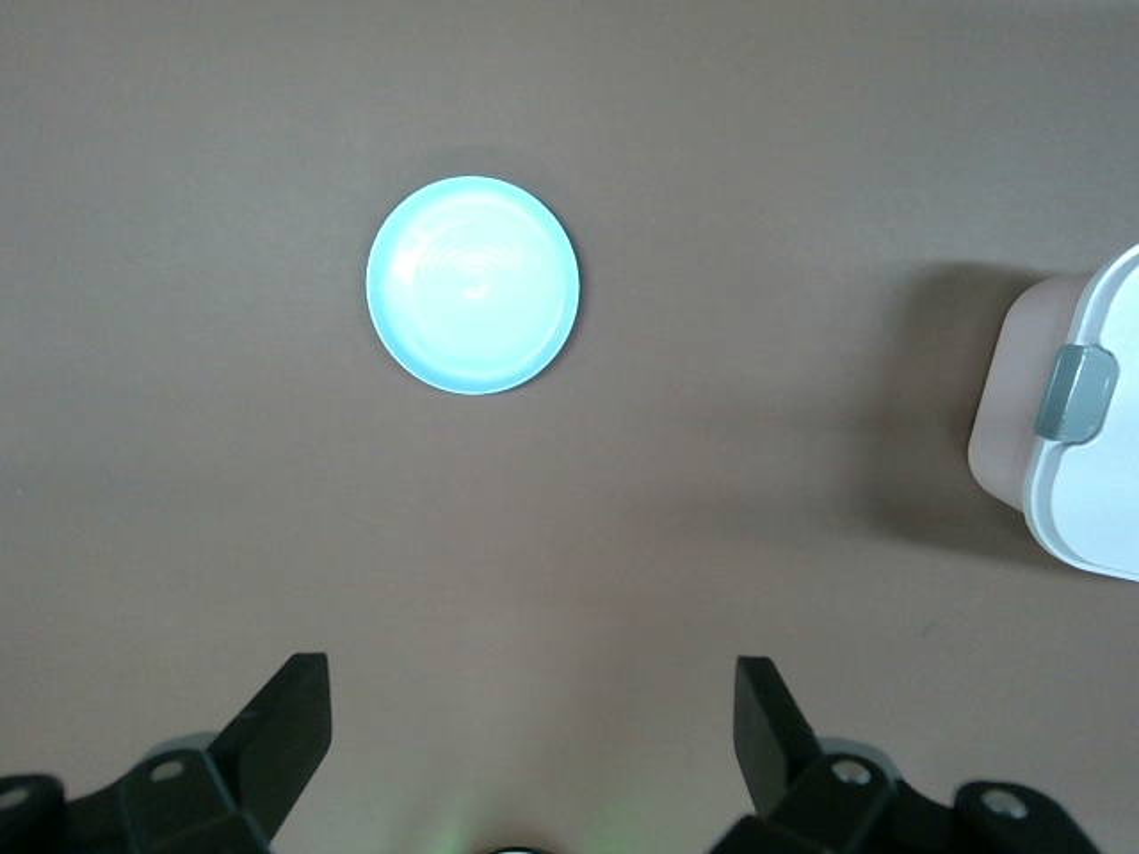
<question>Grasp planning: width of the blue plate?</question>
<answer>18.9 centimeters.</answer>
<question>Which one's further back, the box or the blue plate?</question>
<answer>The blue plate.</answer>
